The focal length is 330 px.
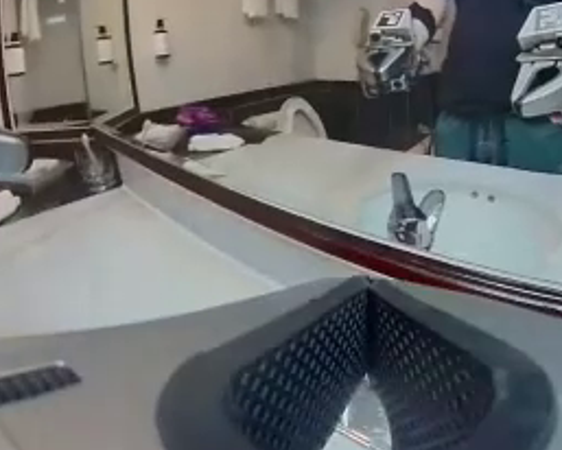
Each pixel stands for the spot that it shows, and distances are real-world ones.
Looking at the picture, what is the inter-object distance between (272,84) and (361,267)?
1.675 metres

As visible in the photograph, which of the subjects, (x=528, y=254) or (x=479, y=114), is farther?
(x=479, y=114)

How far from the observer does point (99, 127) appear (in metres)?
0.928

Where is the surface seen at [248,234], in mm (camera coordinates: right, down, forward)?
(-47, 14, 496)

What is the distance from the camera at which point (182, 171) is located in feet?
1.929

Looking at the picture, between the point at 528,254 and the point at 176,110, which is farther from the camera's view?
the point at 176,110

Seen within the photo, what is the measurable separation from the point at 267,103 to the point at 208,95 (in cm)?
37.7

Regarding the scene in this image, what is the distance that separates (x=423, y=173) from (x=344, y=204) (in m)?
0.246

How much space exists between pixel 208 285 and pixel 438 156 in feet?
2.305

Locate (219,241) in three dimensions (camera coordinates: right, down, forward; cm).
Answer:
(-10.0, 2.8, 57.7)

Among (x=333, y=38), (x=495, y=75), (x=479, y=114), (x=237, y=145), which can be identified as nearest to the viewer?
(x=495, y=75)

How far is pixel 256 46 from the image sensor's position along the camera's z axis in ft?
5.286

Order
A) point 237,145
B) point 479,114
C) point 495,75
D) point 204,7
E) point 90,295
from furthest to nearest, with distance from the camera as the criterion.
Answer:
point 204,7, point 237,145, point 479,114, point 495,75, point 90,295

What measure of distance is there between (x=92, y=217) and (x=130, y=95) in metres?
0.823

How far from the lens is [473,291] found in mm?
267

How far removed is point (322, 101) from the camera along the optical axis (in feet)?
6.588

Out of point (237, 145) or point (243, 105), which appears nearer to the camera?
point (237, 145)

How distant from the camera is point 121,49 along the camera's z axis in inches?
49.04

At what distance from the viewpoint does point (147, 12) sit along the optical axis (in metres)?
1.220

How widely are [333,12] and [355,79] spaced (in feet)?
1.464

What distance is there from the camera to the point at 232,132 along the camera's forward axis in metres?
1.228

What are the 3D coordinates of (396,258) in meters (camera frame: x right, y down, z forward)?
(0.110, 0.037, 0.318)

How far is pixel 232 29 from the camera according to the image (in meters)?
1.478
